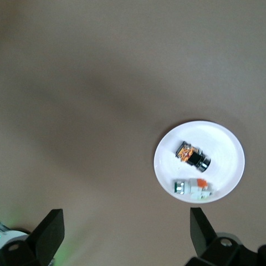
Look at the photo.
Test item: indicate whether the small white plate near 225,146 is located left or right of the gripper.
right
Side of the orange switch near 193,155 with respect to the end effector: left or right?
right
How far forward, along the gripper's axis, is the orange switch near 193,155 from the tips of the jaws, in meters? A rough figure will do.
about 0.26 m
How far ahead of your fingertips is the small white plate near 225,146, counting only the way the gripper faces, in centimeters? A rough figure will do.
about 28 cm
